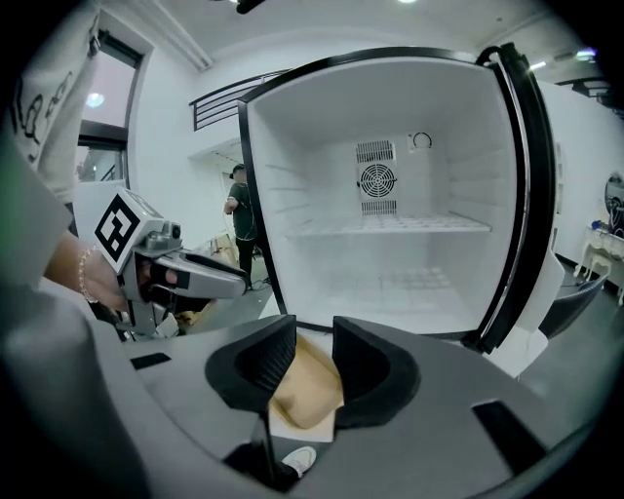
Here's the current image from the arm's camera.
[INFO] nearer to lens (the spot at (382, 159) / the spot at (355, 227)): the spot at (355, 227)
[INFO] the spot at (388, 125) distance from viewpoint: 0.27m
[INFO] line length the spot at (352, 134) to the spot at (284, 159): 0.19m
